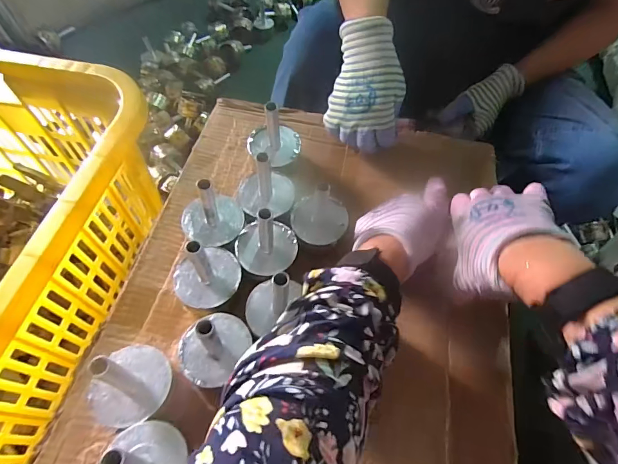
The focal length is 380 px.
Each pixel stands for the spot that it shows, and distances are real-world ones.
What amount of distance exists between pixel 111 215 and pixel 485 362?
49.0cm

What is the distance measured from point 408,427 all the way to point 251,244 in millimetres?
226

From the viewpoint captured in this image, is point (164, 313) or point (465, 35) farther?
point (465, 35)

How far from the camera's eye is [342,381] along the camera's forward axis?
235mm

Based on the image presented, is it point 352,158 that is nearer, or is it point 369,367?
point 369,367

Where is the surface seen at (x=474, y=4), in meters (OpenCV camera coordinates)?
(0.257, -0.353, 0.563)

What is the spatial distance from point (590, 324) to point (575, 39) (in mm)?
539

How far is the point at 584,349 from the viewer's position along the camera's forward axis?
223 millimetres

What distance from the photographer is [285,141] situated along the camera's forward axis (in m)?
0.45

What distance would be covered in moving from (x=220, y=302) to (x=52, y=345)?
0.794 feet

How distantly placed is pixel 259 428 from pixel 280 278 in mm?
127

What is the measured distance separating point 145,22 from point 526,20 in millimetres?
1167

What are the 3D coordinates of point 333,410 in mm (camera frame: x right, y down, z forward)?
(15, 101, 220)

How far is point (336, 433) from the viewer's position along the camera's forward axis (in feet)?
0.71

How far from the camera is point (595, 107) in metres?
0.46

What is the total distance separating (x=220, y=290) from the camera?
1.211 ft

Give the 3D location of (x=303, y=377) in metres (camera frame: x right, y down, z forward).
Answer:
(-0.002, 0.084, 0.225)

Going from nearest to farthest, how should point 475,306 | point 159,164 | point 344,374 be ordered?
point 344,374 → point 475,306 → point 159,164

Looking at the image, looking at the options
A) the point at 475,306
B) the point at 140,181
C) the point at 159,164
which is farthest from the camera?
the point at 159,164

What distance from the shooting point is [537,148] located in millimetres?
463

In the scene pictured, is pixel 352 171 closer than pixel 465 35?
Yes

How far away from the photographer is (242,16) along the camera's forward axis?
45.93 inches

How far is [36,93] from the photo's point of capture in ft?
1.89
